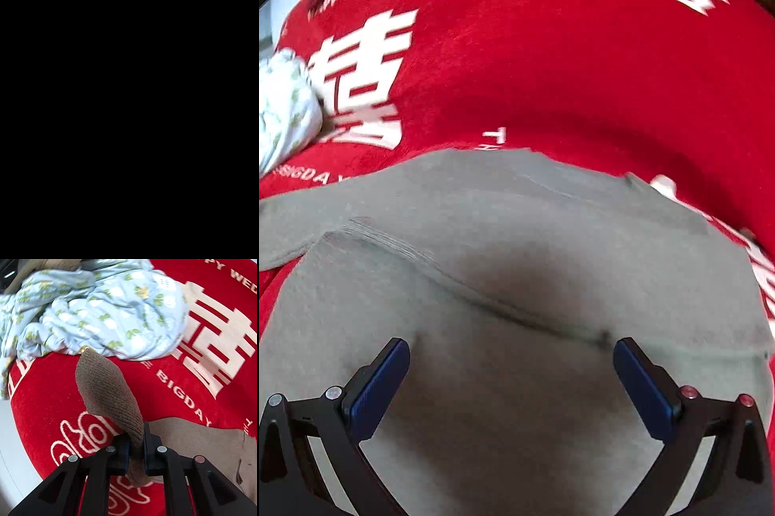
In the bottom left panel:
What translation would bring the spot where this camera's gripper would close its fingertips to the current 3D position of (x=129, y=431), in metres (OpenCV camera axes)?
(-0.008, -0.009, -0.040)

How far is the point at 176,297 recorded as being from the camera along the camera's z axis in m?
0.220

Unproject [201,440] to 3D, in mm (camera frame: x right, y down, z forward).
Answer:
(151, 111, 205)

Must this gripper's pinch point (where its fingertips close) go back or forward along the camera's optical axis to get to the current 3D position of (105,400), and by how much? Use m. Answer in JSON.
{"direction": "back", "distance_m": 0.040}

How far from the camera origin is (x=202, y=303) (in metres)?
0.258

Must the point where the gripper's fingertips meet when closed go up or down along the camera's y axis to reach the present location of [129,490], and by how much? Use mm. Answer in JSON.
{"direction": "down", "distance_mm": 116}

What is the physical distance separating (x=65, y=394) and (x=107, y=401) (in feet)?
0.495

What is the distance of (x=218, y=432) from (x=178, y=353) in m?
0.276

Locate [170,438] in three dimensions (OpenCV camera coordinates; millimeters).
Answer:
(73, 90, 194)

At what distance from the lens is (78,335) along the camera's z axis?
21.6cm

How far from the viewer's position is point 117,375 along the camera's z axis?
9.3 cm

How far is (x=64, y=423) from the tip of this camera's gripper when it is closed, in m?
0.126

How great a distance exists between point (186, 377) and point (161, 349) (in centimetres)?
11.0

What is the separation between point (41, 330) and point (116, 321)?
168mm

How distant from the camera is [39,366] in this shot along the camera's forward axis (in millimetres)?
224

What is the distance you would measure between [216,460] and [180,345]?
0.366 metres

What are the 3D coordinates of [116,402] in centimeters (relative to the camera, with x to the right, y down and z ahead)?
(-0.9, 1.1, 8.9)

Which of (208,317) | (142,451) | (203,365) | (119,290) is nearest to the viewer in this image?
(142,451)

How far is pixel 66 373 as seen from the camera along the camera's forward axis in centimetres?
22.5

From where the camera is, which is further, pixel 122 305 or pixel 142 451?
pixel 122 305

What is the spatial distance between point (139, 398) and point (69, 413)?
0.428ft

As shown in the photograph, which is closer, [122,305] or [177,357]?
[122,305]

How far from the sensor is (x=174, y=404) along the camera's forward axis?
0.244 metres

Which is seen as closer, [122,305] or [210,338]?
[122,305]

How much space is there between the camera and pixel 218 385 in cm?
33.2

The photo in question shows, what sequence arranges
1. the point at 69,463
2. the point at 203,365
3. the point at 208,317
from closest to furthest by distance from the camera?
1. the point at 69,463
2. the point at 208,317
3. the point at 203,365

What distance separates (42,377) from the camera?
0.699 feet
